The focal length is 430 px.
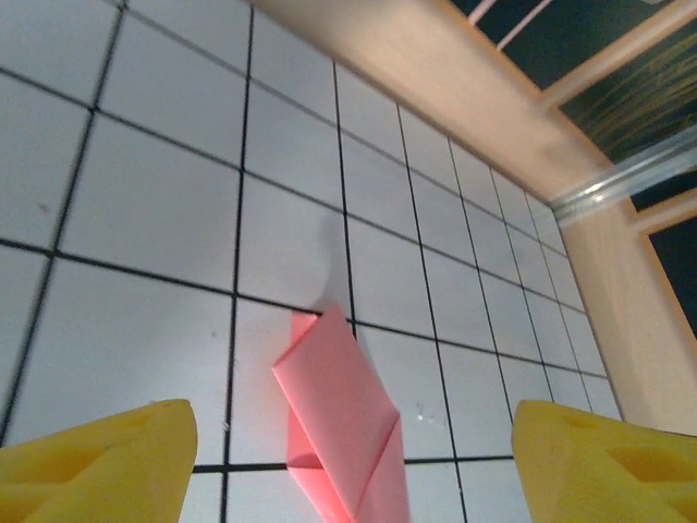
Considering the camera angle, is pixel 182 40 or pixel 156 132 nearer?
pixel 156 132

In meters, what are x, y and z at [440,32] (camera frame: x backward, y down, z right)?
(-0.480, -0.260, 0.105)

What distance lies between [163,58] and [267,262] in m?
0.17

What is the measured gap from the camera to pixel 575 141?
661 mm

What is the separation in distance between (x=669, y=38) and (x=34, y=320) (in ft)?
2.27

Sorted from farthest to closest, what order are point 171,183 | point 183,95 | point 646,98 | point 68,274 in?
1. point 646,98
2. point 183,95
3. point 171,183
4. point 68,274

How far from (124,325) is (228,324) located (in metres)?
0.06

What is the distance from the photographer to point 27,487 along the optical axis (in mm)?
60

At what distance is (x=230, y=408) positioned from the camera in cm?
24.1

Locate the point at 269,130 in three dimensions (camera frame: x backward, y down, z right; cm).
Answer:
(-35.5, -11.0, -6.4)

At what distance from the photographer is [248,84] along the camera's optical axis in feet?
1.19

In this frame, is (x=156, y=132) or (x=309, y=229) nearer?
(x=156, y=132)

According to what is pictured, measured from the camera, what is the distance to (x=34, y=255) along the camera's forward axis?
0.681 feet

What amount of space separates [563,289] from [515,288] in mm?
157

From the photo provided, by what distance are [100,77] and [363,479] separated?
301mm

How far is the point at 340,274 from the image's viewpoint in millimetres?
344

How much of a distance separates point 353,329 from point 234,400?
11.2 cm

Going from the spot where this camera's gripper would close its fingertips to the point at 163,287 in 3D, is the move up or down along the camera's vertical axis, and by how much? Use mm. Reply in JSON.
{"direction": "up", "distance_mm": 21}

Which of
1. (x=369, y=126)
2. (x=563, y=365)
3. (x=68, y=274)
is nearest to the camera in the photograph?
(x=68, y=274)

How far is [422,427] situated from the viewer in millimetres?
335

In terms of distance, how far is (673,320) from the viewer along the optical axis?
64.0 cm

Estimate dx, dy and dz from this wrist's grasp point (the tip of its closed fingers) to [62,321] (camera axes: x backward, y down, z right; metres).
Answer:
(-0.111, -0.006, -0.137)

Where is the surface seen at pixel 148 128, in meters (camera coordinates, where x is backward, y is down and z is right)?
(-0.279, -0.089, -0.129)

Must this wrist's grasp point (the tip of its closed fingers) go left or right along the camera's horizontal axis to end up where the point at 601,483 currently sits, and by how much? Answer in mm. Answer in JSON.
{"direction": "right", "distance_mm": 37}

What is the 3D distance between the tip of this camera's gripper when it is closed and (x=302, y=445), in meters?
0.18

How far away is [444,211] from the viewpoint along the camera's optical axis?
19.59 inches
